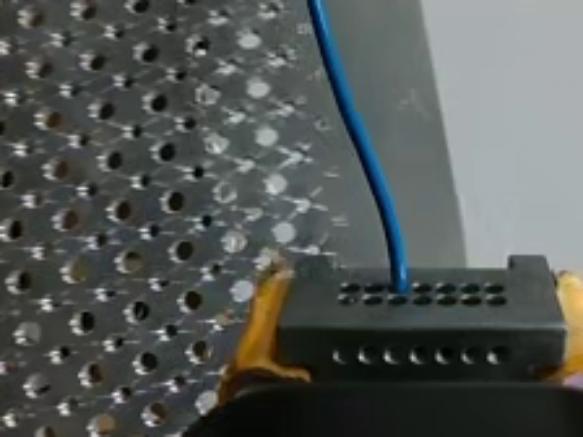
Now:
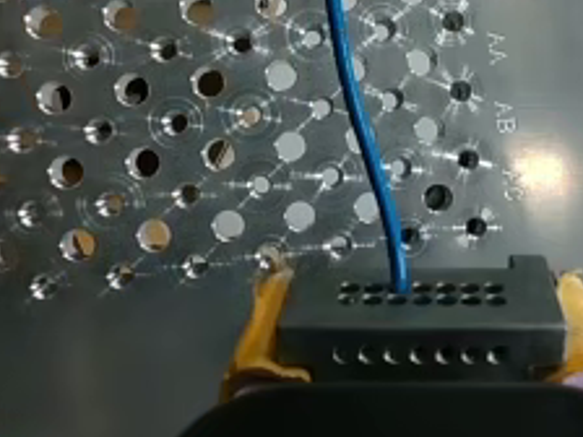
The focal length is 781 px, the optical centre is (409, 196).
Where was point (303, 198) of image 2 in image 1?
out of view
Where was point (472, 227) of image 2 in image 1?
out of view
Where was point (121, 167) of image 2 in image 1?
out of view
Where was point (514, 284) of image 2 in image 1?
on the gripper
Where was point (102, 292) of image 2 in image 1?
out of view
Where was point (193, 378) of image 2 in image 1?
out of view
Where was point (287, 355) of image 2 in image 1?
on the gripper
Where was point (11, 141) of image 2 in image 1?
out of view
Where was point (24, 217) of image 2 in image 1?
out of view
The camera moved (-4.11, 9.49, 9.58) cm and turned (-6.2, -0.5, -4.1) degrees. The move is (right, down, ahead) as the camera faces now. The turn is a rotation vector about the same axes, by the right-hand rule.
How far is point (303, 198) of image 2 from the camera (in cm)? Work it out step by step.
Same point in image 1: out of view, so can't triangulate
Depth by eye ≈ 22.1 cm
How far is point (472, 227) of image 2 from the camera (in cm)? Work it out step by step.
Same point in image 1: out of view, so can't triangulate
Depth by eye ≈ 22.9 cm
